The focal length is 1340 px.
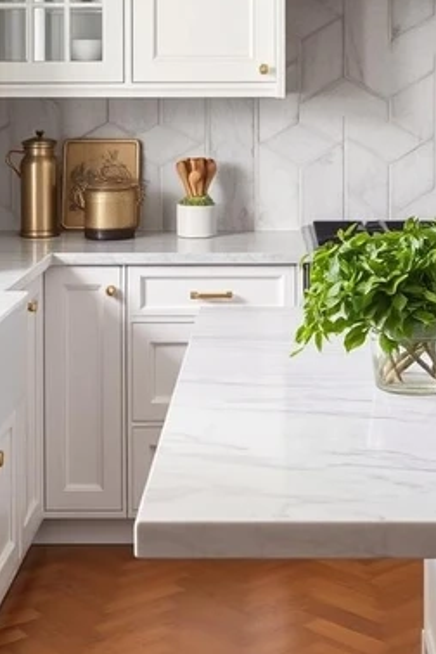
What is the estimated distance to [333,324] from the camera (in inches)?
71.9

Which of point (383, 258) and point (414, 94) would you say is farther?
point (414, 94)

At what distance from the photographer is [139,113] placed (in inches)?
166

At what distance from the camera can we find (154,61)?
3854 millimetres

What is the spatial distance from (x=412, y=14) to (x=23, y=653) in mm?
2236

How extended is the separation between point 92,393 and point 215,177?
32.8 inches

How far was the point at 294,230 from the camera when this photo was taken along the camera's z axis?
424cm

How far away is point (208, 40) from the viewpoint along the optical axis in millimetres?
3838

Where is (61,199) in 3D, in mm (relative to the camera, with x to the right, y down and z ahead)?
(-499, -405, 4245)

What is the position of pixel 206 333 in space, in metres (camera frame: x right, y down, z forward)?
(-0.02, 0.01, 2.35)

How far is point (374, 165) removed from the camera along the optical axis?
4.23 metres

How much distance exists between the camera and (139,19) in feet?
12.6

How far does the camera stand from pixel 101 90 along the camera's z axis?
3885 mm

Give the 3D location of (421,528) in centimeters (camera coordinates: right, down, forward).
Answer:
(21, 20, 139)

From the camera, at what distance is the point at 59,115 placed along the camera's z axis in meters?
4.24

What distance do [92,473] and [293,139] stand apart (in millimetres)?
1216

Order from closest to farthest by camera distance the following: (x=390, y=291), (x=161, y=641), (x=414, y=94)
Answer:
1. (x=390, y=291)
2. (x=161, y=641)
3. (x=414, y=94)

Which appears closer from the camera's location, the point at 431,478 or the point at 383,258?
the point at 431,478

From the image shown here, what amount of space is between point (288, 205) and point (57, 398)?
988mm

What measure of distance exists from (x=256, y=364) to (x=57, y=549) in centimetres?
202

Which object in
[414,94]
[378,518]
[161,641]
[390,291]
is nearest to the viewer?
[378,518]

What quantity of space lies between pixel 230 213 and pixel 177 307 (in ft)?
1.84

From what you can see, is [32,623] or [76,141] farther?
[76,141]
